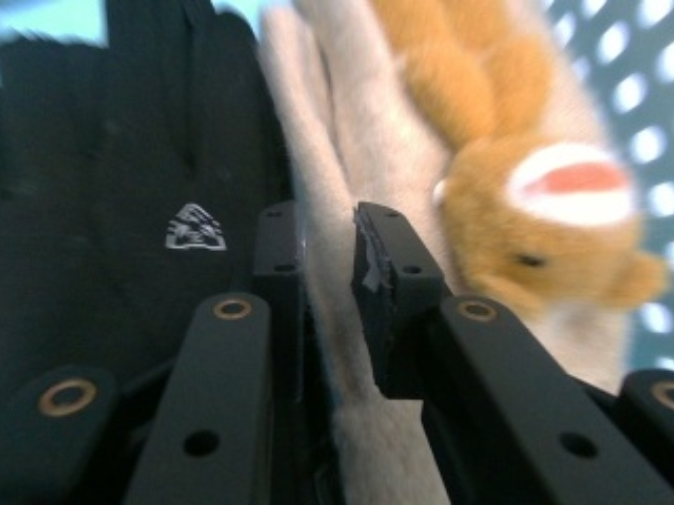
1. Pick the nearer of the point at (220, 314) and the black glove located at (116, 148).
The point at (220, 314) sits closer.
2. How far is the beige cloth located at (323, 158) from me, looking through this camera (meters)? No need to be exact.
About 0.12 m.
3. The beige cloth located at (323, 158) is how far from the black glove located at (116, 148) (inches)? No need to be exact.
~2 in
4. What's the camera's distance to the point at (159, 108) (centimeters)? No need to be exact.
Around 13 cm.
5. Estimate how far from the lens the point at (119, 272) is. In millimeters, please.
It's 114 mm away.
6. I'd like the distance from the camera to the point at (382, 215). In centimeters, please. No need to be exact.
Somewhere near 10 cm.
